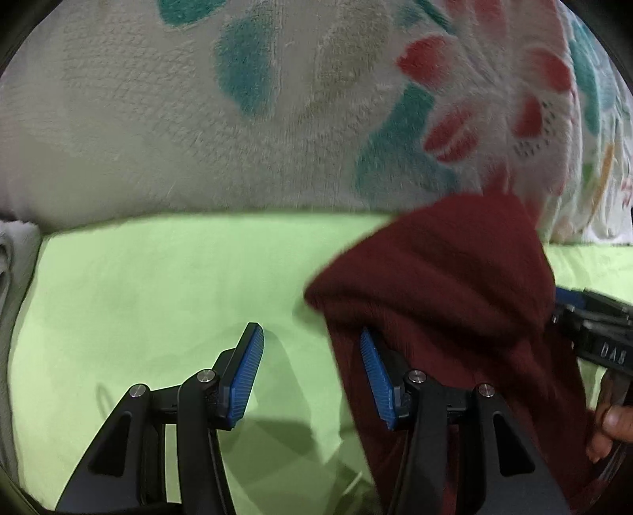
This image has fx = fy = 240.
Question: Which one is closer to the lens, the maroon ribbed garment @ (442, 285) or the spot at (211, 250), in this image?
Answer: the maroon ribbed garment @ (442, 285)

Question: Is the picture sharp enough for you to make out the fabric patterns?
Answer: Yes, though slightly soft

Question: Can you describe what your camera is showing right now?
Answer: A dark red piece of fabric lies on a light green sheet, with a pale floral-patterned textile behind it. My two black gripper fingers with blue pads reach in from the bottom, and some grey fabric is at the left edge. At the right, a person's hand is partly visible beside another black device with a blue part.

Question: Checking: how far is the spot at (325, 166) from my camera right now?
Answer: 13 cm

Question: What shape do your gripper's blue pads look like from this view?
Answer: Long, narrow strips

Question: For this image, determine the depth of the lime-green sheet @ (158, 285).
Answer: 12 cm

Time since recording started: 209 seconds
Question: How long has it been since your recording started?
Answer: It has been 209 seconds since recording started.

